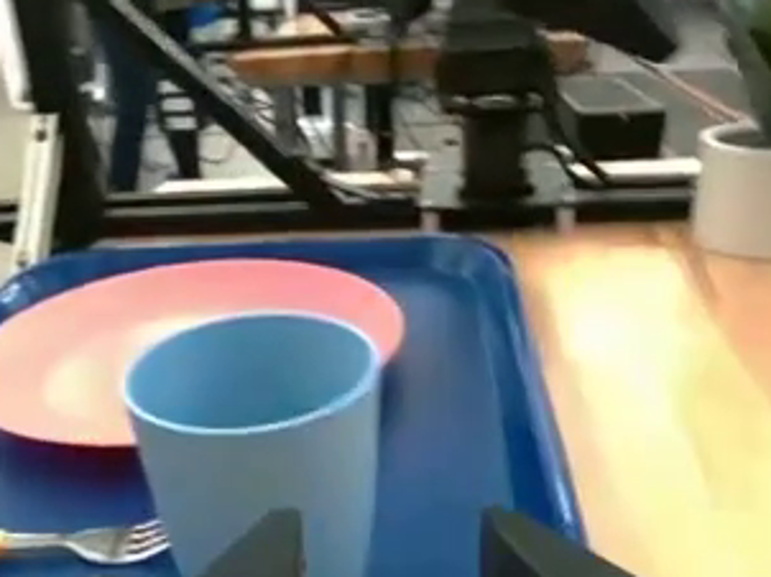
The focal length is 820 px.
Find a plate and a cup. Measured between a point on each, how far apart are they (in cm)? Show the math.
Plate: at (42, 374), depth ≈ 48.5 cm
Cup: at (254, 391), depth ≈ 29.3 cm
Gap in the image plane ≈ 14.4 cm
Depth gap = 48.5 - 29.3 = 19.2 cm
Distance = sqrt(gap in the image plane^2 + depth gap^2) = sqrt(14.4^2 + 19.2^2) = 24.0 cm
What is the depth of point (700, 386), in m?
0.429
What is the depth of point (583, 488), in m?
0.359
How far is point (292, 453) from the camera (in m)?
0.233
